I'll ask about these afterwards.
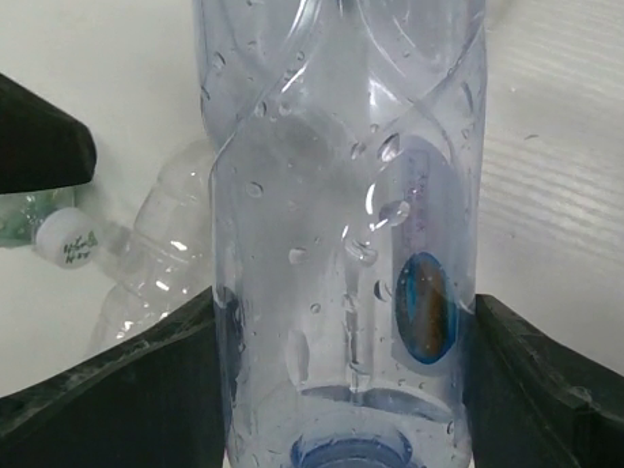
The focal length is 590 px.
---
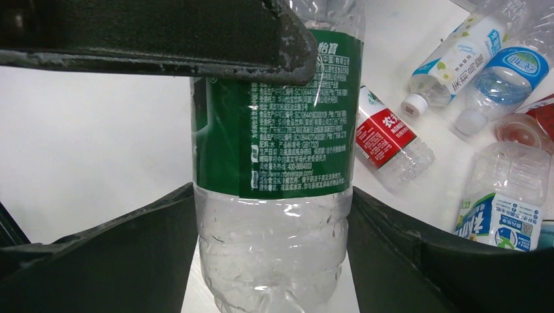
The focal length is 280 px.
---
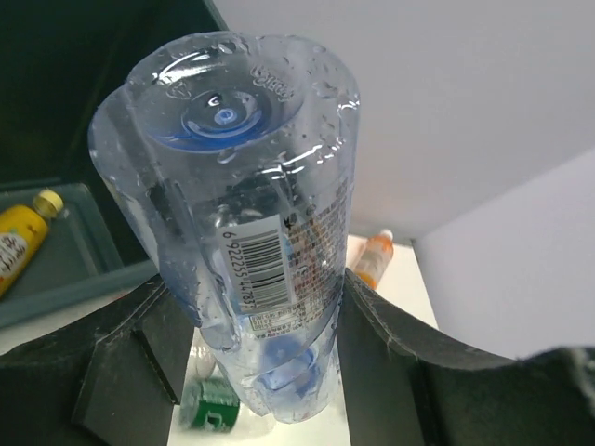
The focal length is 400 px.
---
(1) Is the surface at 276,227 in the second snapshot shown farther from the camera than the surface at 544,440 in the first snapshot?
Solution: yes
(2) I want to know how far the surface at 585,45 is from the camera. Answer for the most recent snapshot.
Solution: around 563 mm
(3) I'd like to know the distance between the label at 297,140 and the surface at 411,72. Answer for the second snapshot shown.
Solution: around 398 mm
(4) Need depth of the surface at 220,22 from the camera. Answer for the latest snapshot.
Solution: around 361 mm
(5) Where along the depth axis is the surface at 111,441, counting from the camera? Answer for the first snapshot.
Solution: around 73 mm
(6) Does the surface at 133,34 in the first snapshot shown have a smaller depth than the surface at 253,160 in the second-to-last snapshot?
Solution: no
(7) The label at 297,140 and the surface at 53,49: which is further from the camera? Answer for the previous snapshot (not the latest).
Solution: the label at 297,140
